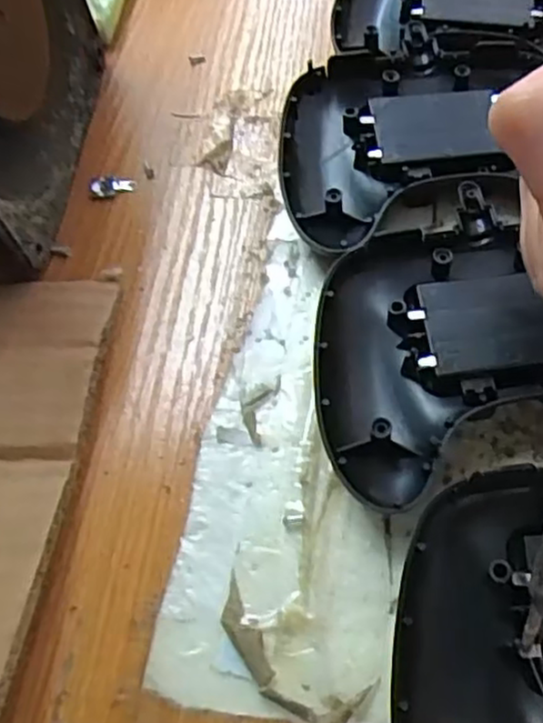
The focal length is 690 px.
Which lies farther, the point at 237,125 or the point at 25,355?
the point at 237,125

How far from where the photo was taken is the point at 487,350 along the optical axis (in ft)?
0.680

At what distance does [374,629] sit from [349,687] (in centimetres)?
1.6

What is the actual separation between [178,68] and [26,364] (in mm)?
156

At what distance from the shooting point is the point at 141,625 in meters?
0.199

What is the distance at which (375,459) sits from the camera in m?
0.206

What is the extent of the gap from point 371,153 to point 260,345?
8.5 cm

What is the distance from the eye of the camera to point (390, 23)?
310mm

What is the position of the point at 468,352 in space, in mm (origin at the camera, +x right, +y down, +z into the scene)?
(63, -3, 207)

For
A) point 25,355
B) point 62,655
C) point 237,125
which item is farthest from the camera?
point 237,125

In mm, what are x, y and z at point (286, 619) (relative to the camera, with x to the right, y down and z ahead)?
(7, 70, 191)

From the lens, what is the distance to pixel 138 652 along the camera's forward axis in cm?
19.6

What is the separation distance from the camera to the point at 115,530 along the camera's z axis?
21.5 centimetres

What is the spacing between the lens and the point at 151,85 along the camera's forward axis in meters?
0.310

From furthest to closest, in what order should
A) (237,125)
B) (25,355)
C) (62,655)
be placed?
(237,125) → (25,355) → (62,655)

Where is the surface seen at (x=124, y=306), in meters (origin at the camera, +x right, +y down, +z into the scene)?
(-0.046, -0.019, 0.253)

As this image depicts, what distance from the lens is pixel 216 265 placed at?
25.7 cm

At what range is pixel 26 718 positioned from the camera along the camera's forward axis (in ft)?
0.635

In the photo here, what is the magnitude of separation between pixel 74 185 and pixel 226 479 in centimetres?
13.8

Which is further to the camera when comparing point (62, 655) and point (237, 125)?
point (237, 125)

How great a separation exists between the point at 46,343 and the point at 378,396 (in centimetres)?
10.8

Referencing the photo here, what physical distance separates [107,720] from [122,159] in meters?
0.198
